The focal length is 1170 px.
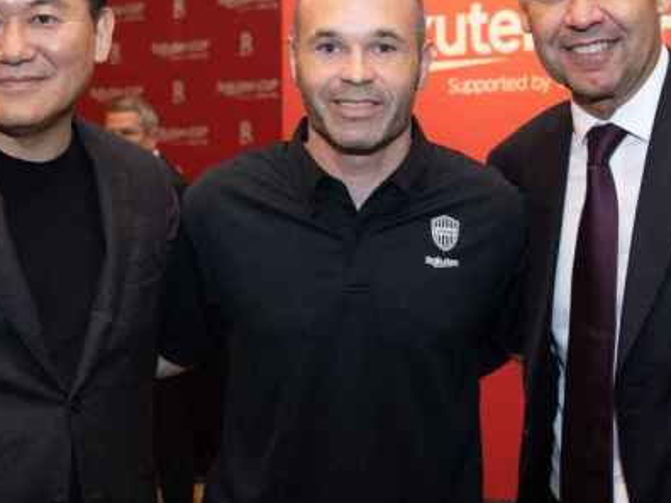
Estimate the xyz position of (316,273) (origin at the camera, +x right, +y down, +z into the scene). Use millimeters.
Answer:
(-28, 32, 1732)

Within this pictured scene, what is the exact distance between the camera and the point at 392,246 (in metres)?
1.75

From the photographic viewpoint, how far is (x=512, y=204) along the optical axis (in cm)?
189

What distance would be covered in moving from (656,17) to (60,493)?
3.75 ft

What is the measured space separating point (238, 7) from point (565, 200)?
534 centimetres

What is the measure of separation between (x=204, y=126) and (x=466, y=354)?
5.60 meters

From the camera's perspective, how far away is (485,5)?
3.83 meters

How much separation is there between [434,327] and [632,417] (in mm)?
317

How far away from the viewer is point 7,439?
1.58 metres

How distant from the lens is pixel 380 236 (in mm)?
1756

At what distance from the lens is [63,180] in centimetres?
175

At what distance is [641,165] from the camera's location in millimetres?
1824

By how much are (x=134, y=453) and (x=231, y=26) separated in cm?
556

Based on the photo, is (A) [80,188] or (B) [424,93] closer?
(A) [80,188]

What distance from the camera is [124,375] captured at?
5.57 feet

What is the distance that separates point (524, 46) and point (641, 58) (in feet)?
6.57

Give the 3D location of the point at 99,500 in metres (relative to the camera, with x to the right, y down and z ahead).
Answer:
(-0.33, 0.34, 1.64)

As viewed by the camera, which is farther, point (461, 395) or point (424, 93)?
point (424, 93)

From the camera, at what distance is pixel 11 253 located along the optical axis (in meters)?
1.59

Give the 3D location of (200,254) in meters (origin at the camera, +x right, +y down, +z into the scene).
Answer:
(-0.21, 0.00, 1.84)
